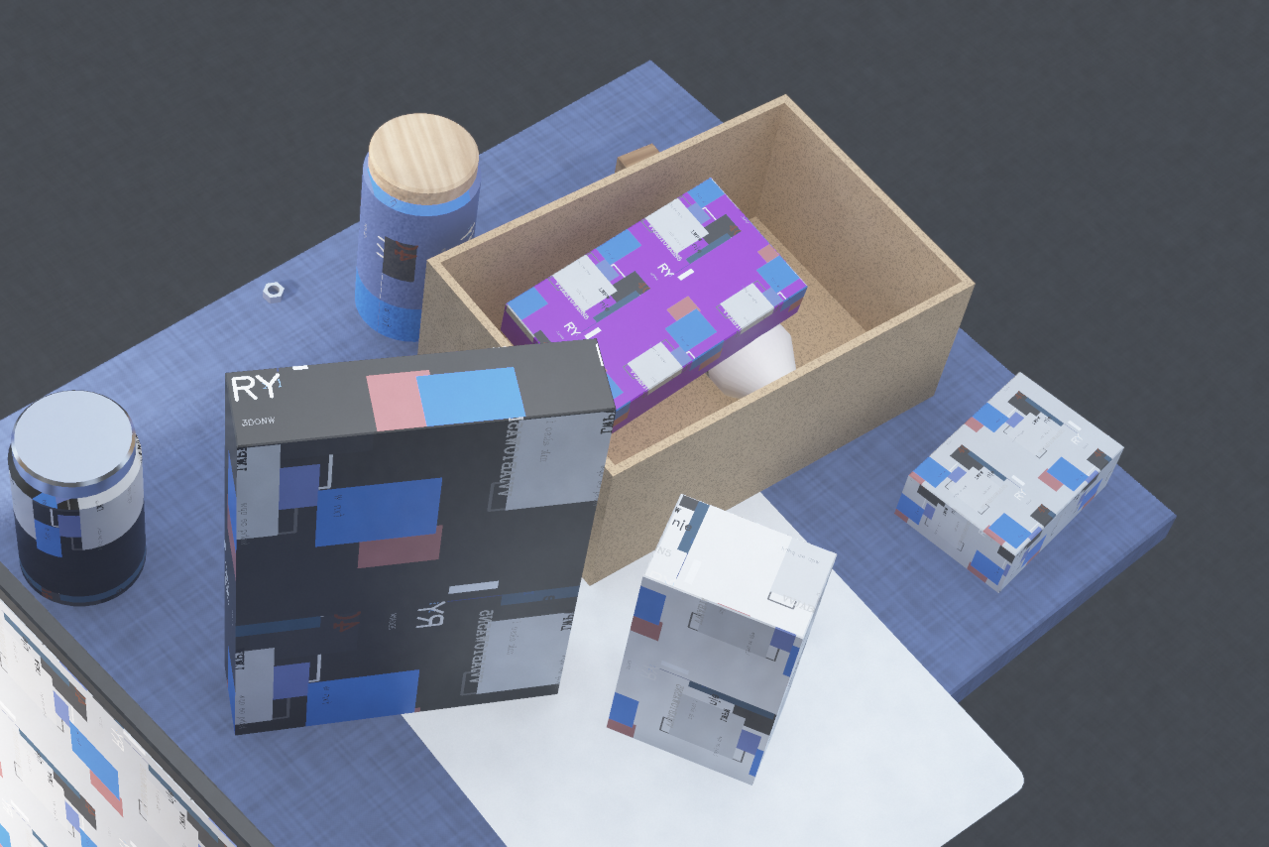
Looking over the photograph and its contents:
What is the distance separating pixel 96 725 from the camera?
98.1 centimetres

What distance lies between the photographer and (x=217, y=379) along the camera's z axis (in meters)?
1.632

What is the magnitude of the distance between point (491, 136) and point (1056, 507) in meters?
1.212

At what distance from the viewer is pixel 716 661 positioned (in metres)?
1.412

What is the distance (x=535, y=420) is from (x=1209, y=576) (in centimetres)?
132.2

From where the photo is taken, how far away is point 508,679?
1490 mm

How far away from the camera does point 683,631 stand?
1402 mm

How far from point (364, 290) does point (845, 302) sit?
34.3 centimetres

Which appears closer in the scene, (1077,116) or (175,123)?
(175,123)

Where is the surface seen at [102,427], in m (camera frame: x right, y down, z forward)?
(-0.312, 0.003, 1.438)

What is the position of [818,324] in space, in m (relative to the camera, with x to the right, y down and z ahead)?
(0.130, -0.070, 1.728)

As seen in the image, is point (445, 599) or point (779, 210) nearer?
point (445, 599)

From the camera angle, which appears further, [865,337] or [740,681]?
[865,337]

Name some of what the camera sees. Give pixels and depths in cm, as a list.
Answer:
- box (663,299): 159.7 cm

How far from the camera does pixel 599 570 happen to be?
1.563m

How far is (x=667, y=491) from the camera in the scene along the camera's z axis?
5.058 feet

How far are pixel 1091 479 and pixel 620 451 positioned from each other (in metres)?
0.313

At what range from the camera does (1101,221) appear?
271.8cm
